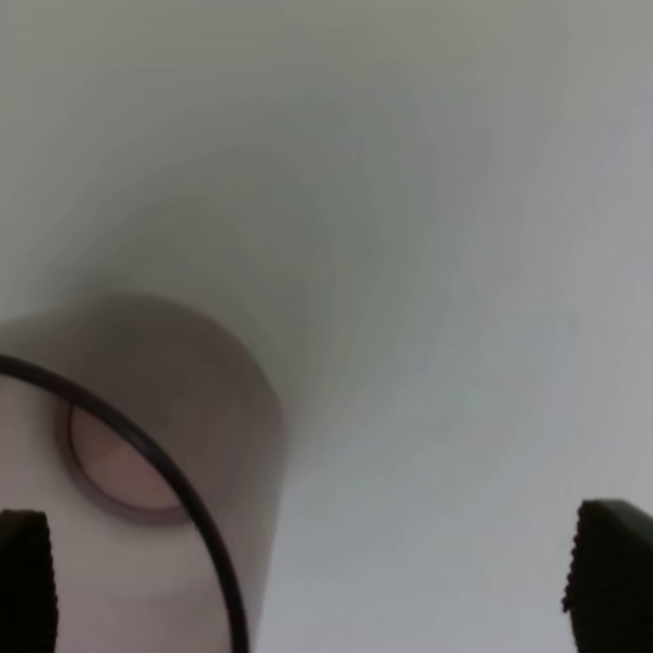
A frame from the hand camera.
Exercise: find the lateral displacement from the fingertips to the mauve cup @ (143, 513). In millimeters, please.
left 38
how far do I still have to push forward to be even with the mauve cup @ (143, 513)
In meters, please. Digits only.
0.062
